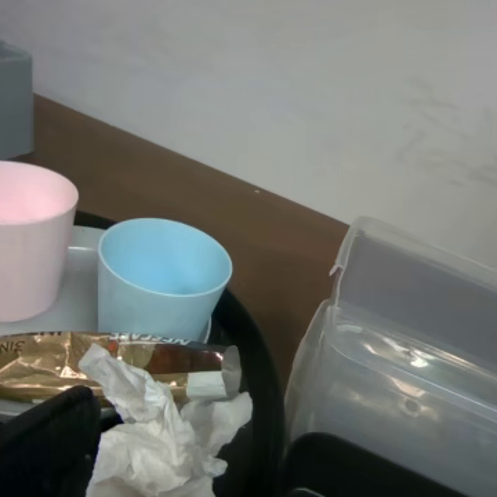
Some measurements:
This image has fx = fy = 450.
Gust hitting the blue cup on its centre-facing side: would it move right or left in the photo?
left
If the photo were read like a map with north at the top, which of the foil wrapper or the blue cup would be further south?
the foil wrapper
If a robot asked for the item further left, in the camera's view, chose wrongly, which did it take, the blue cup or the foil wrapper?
the blue cup
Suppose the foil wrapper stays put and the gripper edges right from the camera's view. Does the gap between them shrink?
no
